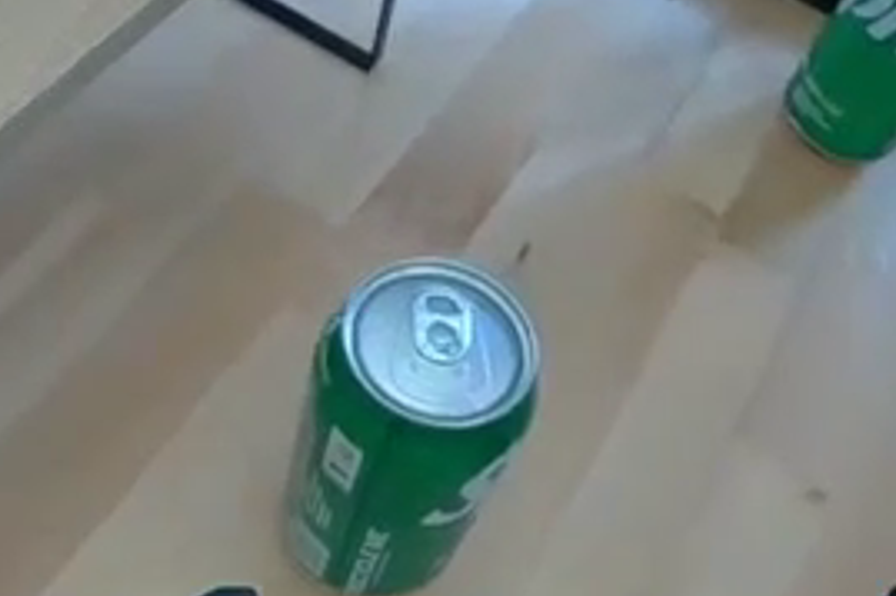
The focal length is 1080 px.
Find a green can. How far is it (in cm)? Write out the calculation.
Position in the image: (408, 434)
Endpoints: (312, 381), (500, 475)
Size in pixels = √((500 − 312)² + (475 − 381)²) = 210 px
True size ≈ 5.8 cm
Depth = focal length × true size ÷ size in pixels = 1080 × 5.8 ÷ 210 = 29.8 cm
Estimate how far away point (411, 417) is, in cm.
28.0
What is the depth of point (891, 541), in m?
0.455
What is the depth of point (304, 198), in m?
0.465
